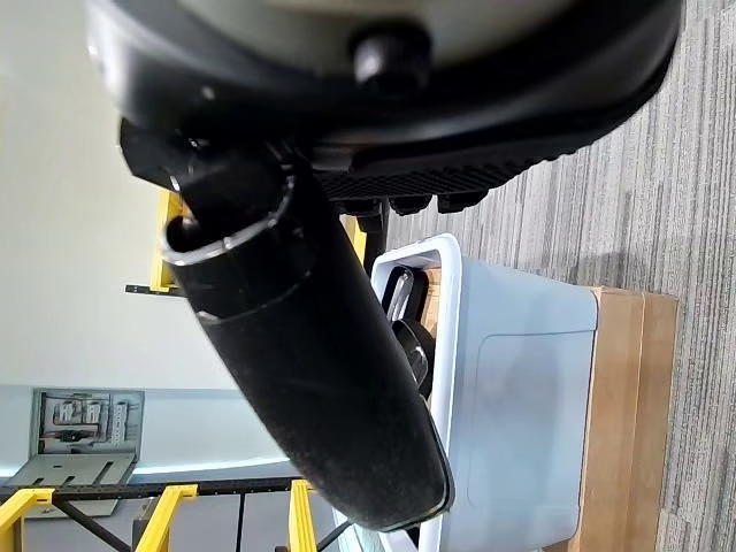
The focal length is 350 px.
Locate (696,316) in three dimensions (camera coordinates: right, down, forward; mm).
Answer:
(539, 50, 560)

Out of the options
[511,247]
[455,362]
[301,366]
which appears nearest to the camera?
[301,366]

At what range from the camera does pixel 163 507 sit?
1.01 meters

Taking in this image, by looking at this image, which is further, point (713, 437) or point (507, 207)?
point (507, 207)

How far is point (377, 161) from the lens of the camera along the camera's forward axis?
0.197ft

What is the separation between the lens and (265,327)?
0.200 feet

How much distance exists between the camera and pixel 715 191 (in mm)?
545

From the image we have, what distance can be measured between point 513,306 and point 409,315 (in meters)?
0.23

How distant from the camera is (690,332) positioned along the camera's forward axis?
0.57 metres

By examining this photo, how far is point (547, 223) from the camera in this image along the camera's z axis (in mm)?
907

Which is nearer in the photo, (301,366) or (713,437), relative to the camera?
(301,366)

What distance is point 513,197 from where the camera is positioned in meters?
1.06

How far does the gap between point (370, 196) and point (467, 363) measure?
42.7 cm

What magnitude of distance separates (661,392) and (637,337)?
10.7 centimetres

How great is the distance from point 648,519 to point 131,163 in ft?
2.74

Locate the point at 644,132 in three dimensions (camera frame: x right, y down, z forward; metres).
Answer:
(0.542, -0.299, 0.670)

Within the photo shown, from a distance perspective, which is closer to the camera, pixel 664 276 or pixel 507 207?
pixel 664 276

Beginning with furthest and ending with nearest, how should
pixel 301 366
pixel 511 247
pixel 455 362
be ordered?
pixel 511 247, pixel 455 362, pixel 301 366

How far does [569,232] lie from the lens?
832mm

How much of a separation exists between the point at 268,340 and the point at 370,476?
0.141 ft

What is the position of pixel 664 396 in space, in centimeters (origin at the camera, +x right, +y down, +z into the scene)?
(50.6, 18.7, 58.4)

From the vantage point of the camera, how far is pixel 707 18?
0.56 meters

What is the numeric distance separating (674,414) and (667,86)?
58.8 cm
